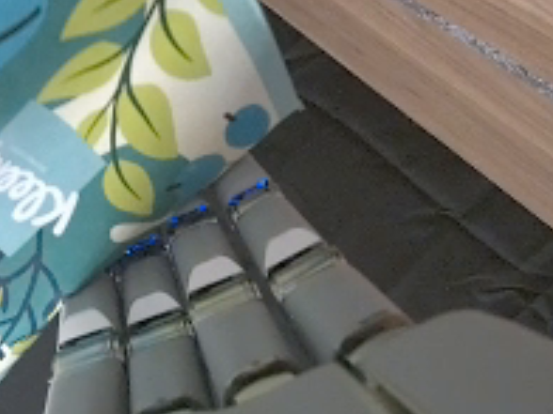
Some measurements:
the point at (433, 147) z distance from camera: 753 millimetres
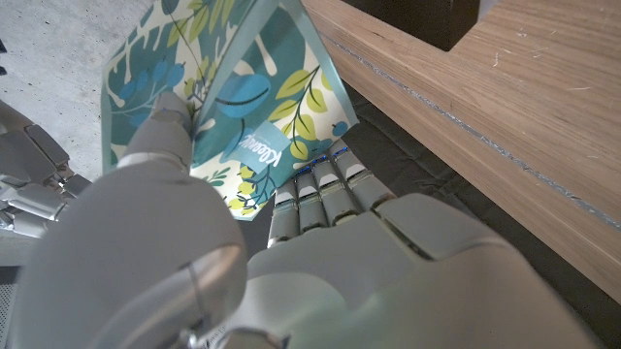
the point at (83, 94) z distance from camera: 723 millimetres
